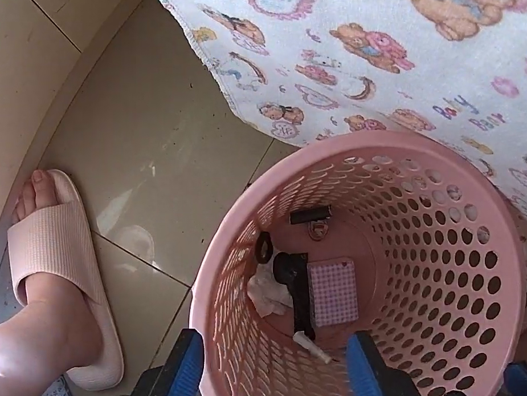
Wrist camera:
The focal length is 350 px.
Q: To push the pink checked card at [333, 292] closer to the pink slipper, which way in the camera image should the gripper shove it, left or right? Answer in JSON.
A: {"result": "left"}
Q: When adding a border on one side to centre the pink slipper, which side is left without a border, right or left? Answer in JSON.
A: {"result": "right"}
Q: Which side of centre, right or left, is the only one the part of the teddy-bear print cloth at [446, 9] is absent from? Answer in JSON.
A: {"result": "left"}
